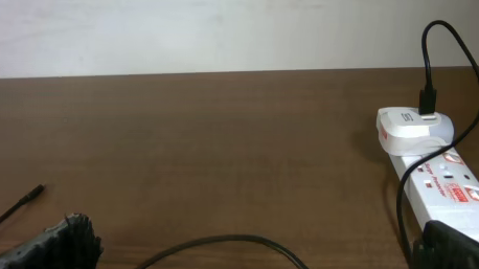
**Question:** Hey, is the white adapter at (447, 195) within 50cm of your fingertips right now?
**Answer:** yes

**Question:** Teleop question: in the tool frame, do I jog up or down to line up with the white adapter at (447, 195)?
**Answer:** down

